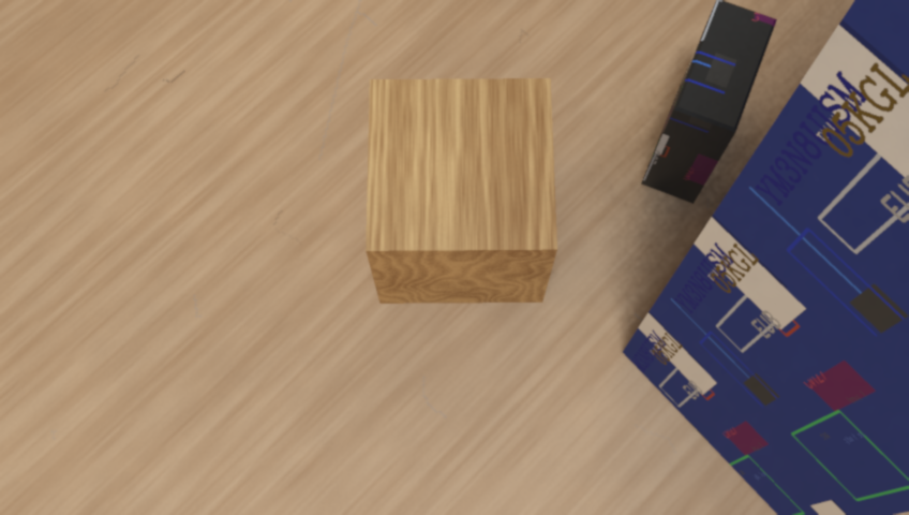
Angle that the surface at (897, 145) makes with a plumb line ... 0°
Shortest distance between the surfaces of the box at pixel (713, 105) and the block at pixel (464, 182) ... 3.1 cm
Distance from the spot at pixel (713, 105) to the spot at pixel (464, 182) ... 6.7 cm
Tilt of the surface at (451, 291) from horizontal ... 90°
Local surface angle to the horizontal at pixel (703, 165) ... 90°
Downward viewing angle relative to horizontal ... 72°
